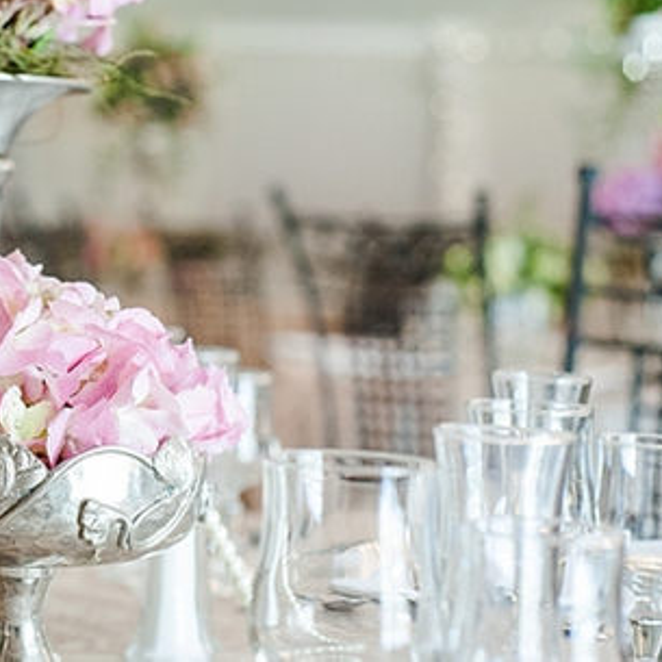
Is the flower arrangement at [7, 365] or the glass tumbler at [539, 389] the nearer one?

the flower arrangement

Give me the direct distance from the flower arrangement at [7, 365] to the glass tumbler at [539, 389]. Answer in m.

0.367m

